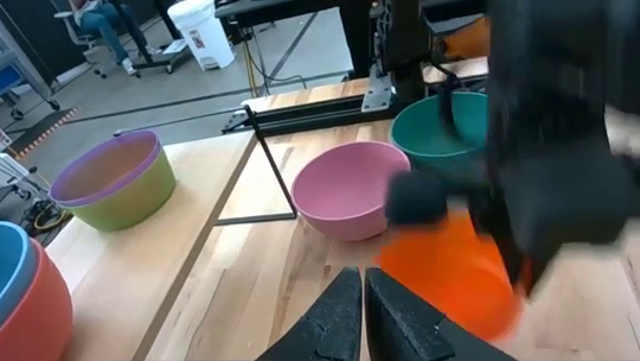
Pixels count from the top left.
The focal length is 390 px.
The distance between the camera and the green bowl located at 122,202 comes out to thirty-seven centimetres.
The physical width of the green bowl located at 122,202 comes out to ten centimetres.
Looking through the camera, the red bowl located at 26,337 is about twenty-three centimetres away.
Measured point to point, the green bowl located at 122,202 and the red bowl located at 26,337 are sixteen centimetres apart.
